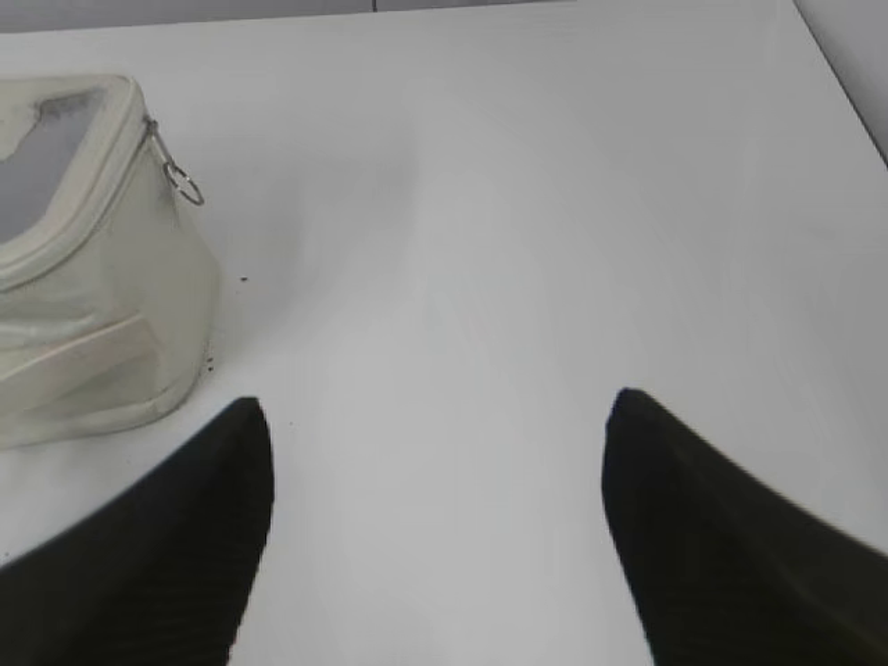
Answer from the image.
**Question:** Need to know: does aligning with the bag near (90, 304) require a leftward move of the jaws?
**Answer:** yep

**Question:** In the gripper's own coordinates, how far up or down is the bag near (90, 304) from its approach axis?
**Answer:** down by 56 mm

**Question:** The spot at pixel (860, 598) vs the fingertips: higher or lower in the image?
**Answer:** lower

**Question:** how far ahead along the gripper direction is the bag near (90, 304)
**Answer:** 192 mm

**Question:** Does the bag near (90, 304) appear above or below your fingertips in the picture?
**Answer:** above

